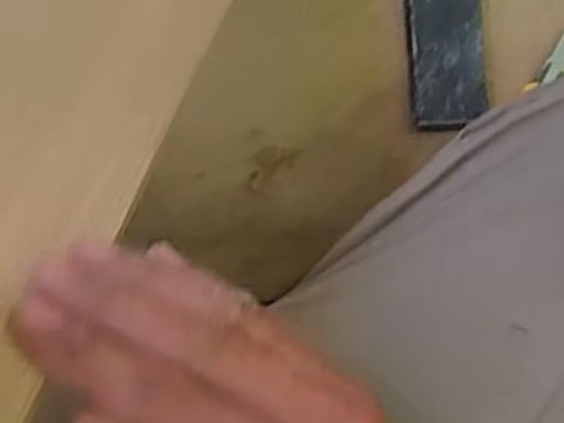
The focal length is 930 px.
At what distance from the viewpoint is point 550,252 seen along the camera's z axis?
494mm

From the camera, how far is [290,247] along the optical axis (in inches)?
28.33

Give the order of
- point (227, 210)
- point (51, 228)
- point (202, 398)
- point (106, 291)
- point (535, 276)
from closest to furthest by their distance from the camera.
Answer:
point (202, 398), point (106, 291), point (51, 228), point (535, 276), point (227, 210)

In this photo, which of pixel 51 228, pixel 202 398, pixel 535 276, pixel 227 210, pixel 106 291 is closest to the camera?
pixel 202 398

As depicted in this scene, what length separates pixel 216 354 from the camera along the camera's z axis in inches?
10.92

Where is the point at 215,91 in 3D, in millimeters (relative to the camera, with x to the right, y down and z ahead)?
(-52, -93, 719)

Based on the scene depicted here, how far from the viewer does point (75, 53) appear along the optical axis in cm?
40.8

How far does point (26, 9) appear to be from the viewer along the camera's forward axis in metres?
0.421

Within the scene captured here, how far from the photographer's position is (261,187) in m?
0.716

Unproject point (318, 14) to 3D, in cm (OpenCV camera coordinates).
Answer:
(2.9, -15.6, 73.1)

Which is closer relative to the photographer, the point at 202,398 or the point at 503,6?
the point at 202,398

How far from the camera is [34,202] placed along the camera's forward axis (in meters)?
0.334

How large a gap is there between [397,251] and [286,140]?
0.232m

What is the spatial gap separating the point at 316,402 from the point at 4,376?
0.303ft

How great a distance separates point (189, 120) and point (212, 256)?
4.18 inches

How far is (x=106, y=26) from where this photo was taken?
16.83 inches

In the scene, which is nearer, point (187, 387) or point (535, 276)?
point (187, 387)

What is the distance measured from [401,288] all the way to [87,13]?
21.3 cm

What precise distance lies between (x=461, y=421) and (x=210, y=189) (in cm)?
31.6

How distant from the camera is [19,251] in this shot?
312mm

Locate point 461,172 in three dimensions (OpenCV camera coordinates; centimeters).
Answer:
(10.8, -2.3, 55.4)

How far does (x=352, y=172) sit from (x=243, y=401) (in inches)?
18.38

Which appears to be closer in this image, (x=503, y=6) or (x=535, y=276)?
(x=535, y=276)
